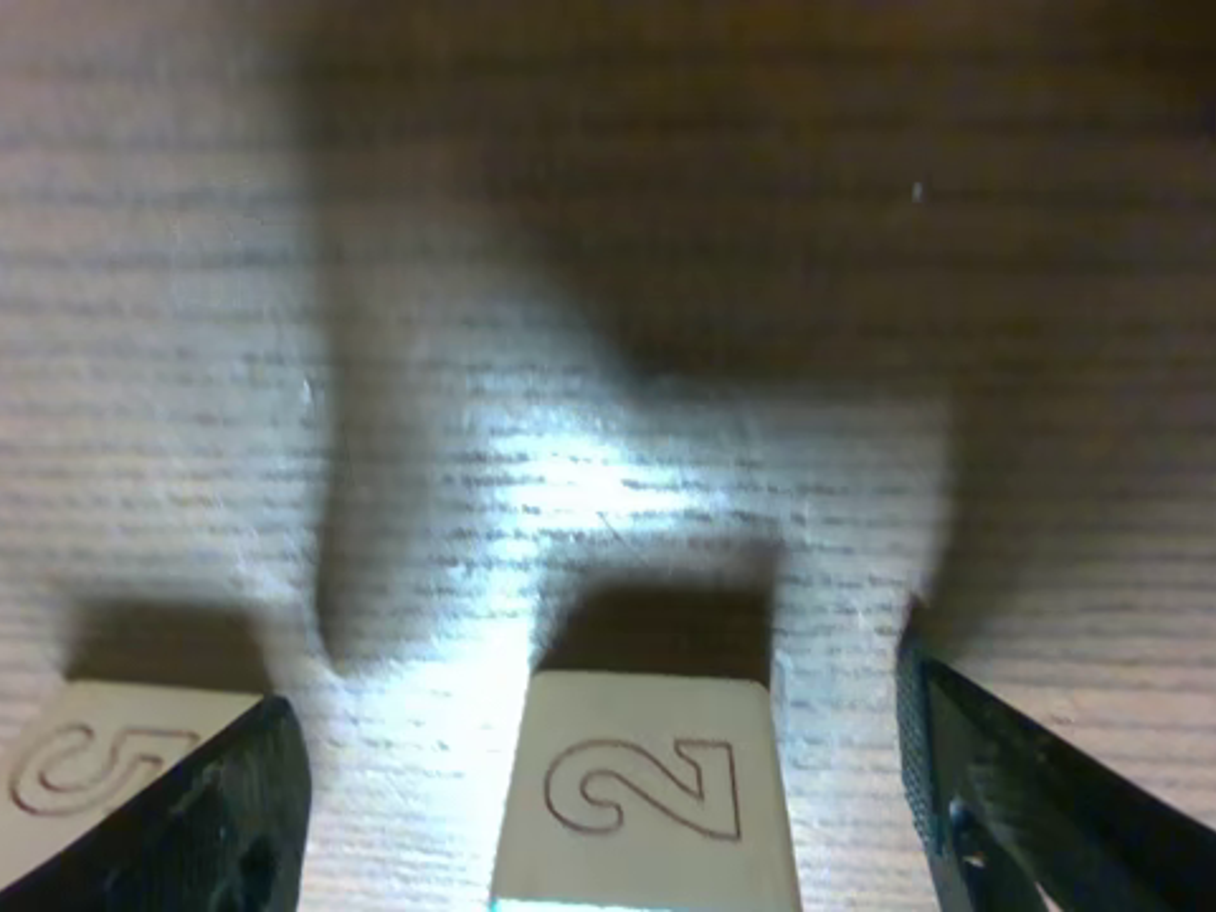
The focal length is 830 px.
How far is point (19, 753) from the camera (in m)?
0.099
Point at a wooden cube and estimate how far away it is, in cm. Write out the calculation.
Position in the image: (647, 822)
Endpoints: (511, 790), (782, 793)
Apparent size = sqrt((782 - 511)^2 + (793 - 790)^2) = 271 px
Actual size: about 2.9 cm
Depth = focal length * actual size / apparent size = 830 * 2.9 / 271 = 8.9 cm
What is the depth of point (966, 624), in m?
0.093
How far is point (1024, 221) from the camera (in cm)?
7.2
